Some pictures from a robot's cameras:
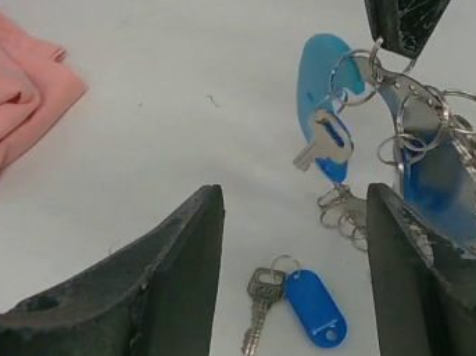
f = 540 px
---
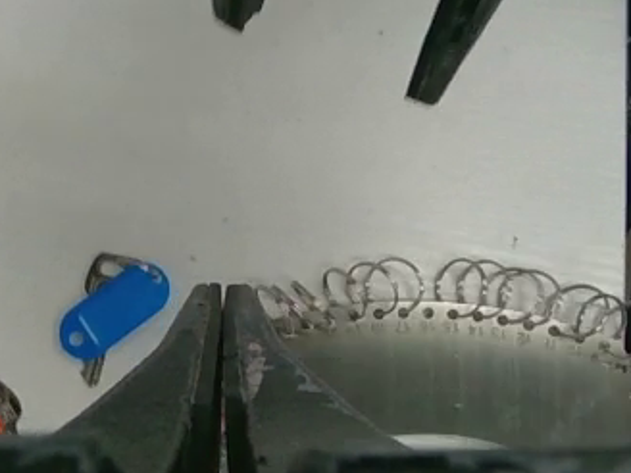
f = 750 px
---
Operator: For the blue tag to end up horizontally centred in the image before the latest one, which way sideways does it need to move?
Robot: left
